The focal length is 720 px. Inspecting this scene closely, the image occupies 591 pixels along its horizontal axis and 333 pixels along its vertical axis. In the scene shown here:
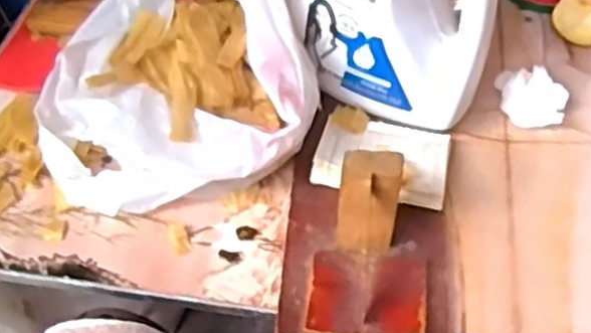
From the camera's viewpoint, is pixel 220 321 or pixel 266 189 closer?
pixel 266 189

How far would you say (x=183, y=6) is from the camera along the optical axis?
0.63 metres

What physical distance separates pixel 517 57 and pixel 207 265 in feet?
1.15

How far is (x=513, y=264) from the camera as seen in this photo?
0.54 metres

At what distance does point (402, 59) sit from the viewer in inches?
21.91

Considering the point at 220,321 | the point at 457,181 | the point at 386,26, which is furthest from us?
the point at 220,321

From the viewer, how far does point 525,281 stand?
20.96 inches

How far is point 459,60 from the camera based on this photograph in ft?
1.80

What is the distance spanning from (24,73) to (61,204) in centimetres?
17.8

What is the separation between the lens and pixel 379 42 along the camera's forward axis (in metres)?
0.55

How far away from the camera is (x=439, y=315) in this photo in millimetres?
503

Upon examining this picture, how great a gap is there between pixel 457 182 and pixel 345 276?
14.6 cm

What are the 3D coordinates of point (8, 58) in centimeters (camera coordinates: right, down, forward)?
(-27.5, -10.3, 68.9)

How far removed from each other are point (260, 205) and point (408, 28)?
178 millimetres

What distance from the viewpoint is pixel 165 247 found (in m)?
0.55

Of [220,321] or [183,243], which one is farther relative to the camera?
[220,321]

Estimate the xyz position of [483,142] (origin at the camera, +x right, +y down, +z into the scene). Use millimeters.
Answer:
(160, -21, 612)

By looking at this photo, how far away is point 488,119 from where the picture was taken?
2.060 ft

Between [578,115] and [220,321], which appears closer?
[578,115]

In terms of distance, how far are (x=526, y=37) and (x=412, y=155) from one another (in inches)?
8.32

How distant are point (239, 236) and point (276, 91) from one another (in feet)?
0.40

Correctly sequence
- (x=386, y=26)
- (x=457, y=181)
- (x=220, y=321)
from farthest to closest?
1. (x=220, y=321)
2. (x=457, y=181)
3. (x=386, y=26)

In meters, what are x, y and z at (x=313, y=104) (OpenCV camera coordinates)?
(0.014, -0.049, 0.563)
